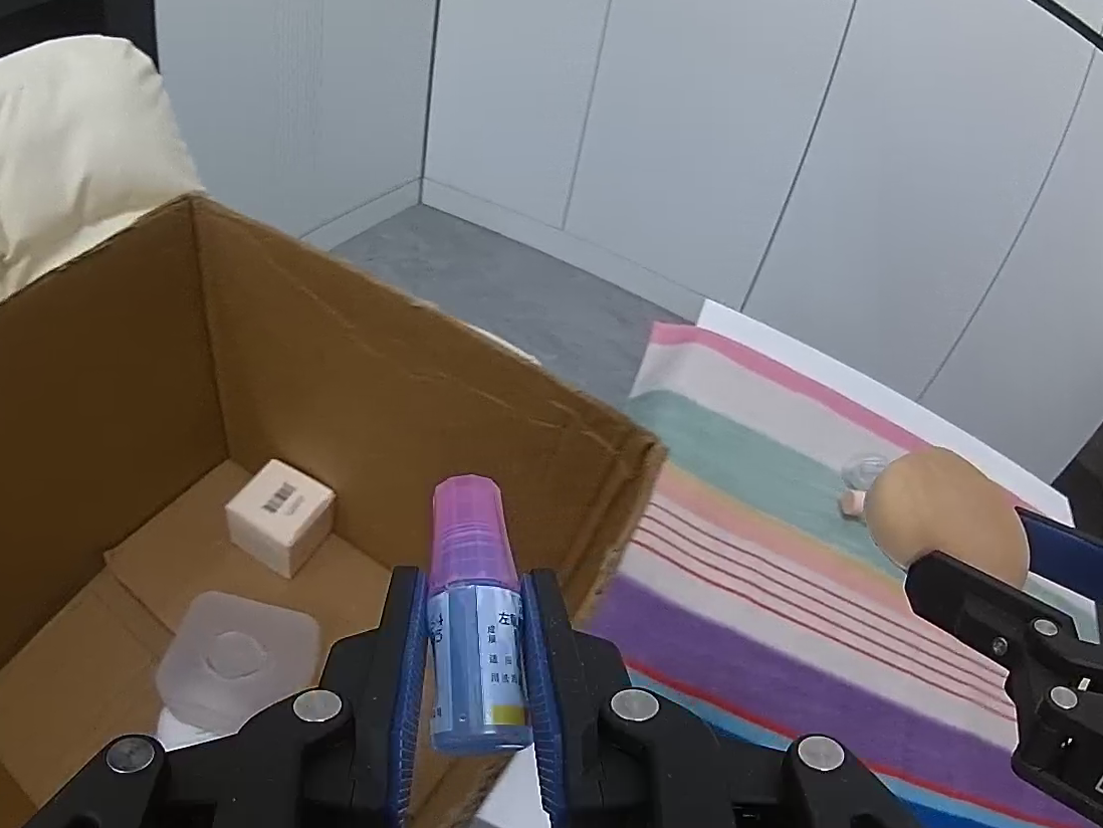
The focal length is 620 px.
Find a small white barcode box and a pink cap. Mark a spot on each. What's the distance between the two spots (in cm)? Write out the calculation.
Small white barcode box: at (280, 515), depth ~ 36.3 cm
Pink cap: at (470, 534), depth ~ 12.0 cm
Gap across the image ~ 11.8 cm
Depth gap = 36.3 - 12.0 = 24.3 cm
Straight-line distance = sqrt(gap across the image**2 + depth gap**2) = sqrt(11.8**2 + 24.3**2) = 27.0 cm
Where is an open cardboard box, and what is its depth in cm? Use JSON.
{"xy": [0, 377], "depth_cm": 23.2}
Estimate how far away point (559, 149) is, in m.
1.290
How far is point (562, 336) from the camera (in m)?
1.276
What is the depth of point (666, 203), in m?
1.225
